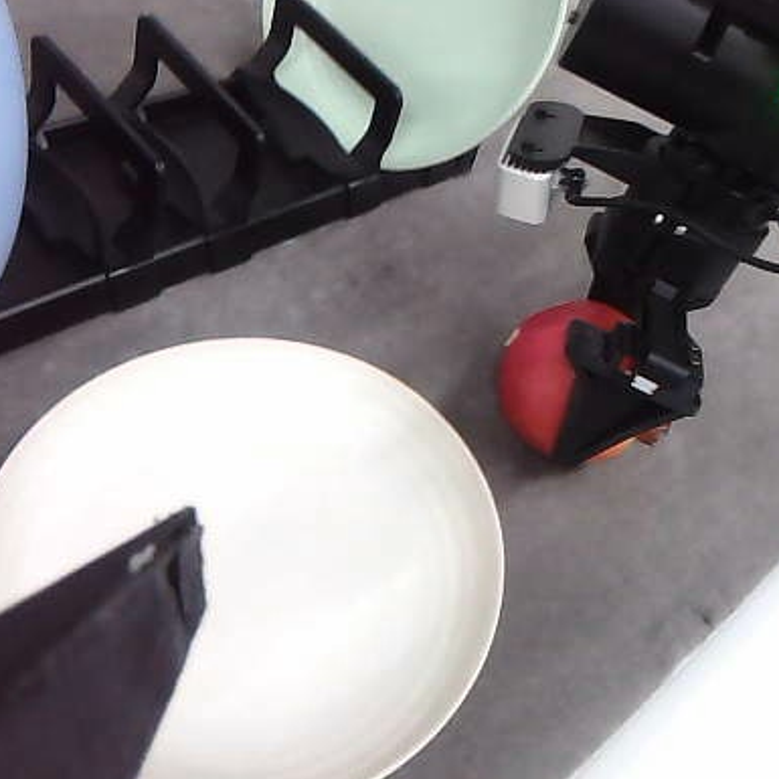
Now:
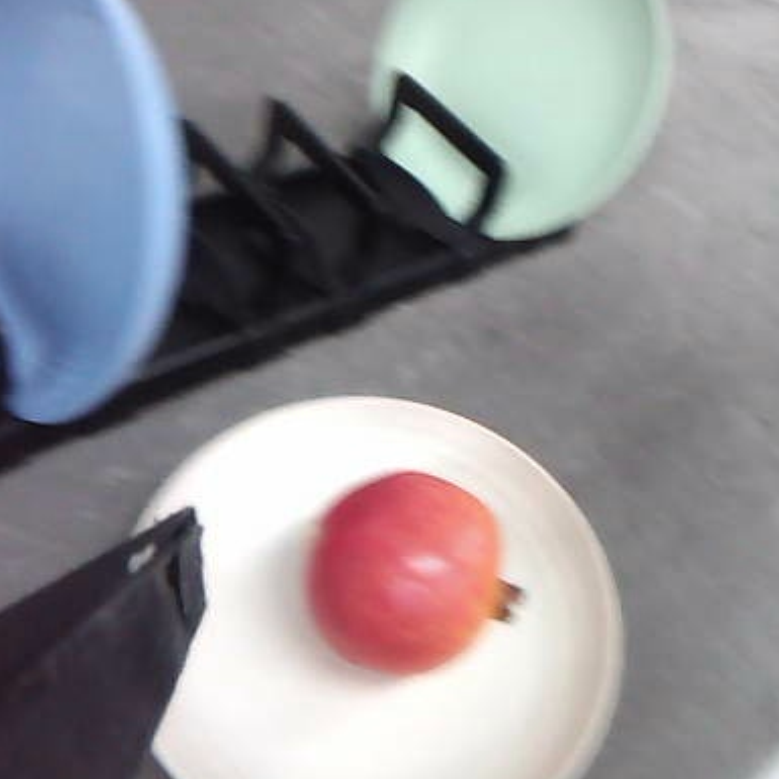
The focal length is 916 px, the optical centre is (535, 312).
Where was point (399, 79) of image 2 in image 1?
out of view
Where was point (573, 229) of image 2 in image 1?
[474, 158]
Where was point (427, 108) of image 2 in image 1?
[314, 27]
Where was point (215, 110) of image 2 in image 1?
[83, 28]
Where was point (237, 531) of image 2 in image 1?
[108, 480]
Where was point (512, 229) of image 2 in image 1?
[408, 158]
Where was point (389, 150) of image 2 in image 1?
[275, 73]
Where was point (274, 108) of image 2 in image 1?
[143, 26]
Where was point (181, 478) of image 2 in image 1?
[44, 430]
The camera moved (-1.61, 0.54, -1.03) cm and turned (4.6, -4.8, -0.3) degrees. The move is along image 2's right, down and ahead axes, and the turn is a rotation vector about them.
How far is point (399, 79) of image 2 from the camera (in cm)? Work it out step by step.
Match in image 1: out of view, so can't triangulate
Estimated depth ≈ 57.3 cm
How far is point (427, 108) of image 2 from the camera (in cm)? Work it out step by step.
Match in image 1: (314, 27)
Lens distortion: small
With the camera's turn undone = (314, 27) rotated by (-4.6, 4.8, 0.3) degrees = (399, 109)
Parallax in x = 399 - 427 = -28 px
Pixels from centre = 399 - 535 = -136 px
Depth = (focal length * move right - pixels from centre * move ahead) / parallax = (916 * (-1.61) - (-136) * (-1.03)) / (-28) = (-1474.76 - 140.08) / (-28) = -1614.84 / (-28) = 57.7 cm
